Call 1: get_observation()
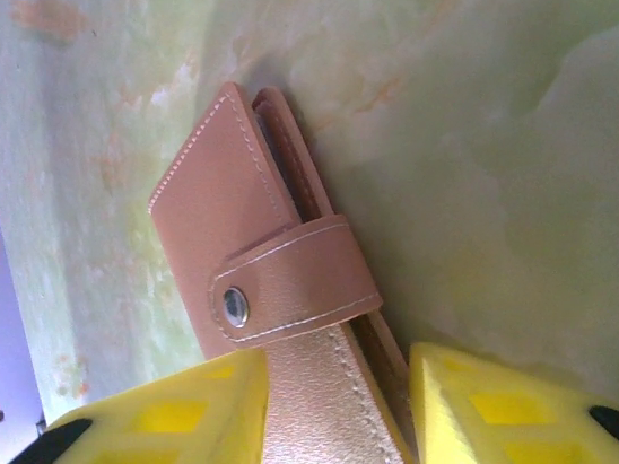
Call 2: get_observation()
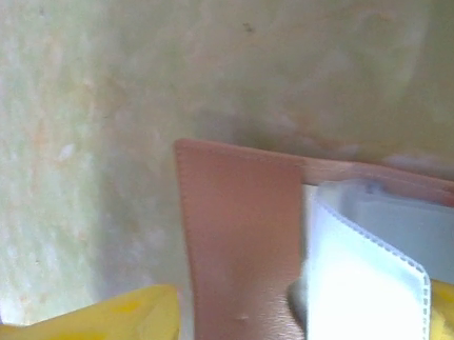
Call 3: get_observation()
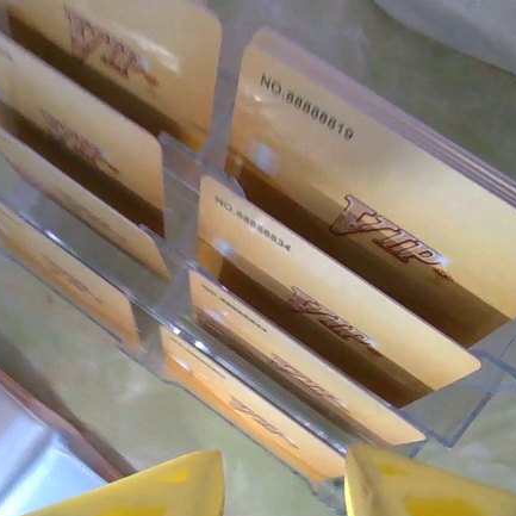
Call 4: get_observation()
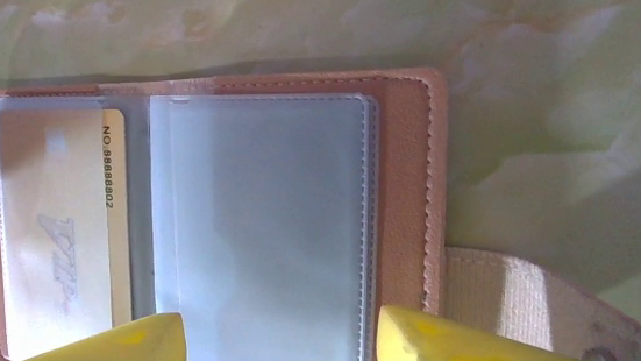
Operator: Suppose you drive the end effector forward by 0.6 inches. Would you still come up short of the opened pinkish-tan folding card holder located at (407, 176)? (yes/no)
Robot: yes
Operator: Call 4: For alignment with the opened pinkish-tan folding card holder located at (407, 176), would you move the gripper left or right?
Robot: right
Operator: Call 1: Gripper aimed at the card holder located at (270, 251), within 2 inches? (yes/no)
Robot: yes
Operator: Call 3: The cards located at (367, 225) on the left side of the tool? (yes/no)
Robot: no
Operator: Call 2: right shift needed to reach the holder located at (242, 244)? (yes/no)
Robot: no
